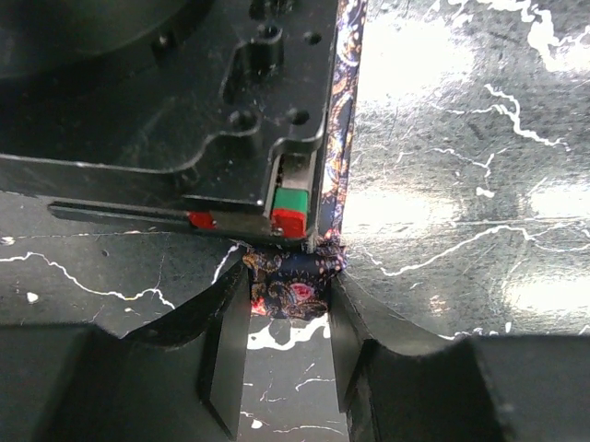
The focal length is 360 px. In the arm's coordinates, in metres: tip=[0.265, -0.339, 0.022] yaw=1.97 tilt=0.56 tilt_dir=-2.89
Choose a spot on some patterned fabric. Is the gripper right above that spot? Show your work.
Patterned fabric: at (289, 281)
Spot straight below the gripper: (291, 270)
Gap right in the image: about -0.003 m
Gap up in the image: about 0.006 m (as if seen from straight overhead; perspective puts the point's pixel below the landing spot)
Image right, in the arm's axes = (cos(yaw), sin(yaw)) = (cos(1.97), sin(1.97)) = (-0.389, 0.921)
Image up, in the arm's axes = (-sin(yaw), cos(yaw)) = (-0.921, -0.389)
Move = gap right * image right + gap up * image up = -0.003 * (-0.389, 0.921) + 0.006 * (-0.921, -0.389) = (-0.004, -0.005) m
Goal = tip + move = (0.265, -0.339) + (-0.004, -0.005) = (0.261, -0.344) m
Distance to move = sqrt((-0.004)^2 + (-0.005)^2) = 0.006 m
Lined up (within 0.02 m)? 0.006 < 0.02, so yes
